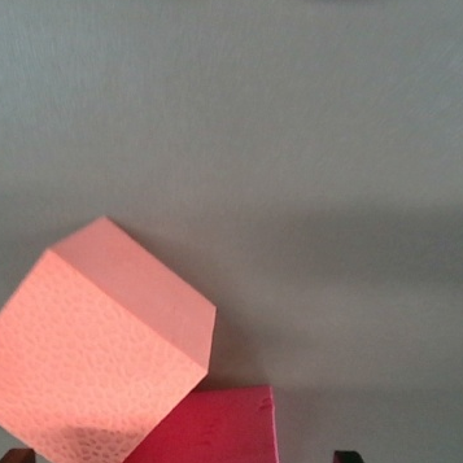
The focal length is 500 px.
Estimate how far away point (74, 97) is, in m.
0.190
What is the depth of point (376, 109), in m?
0.186
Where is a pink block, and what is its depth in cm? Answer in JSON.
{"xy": [97, 345], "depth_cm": 14.8}
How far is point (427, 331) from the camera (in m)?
0.209
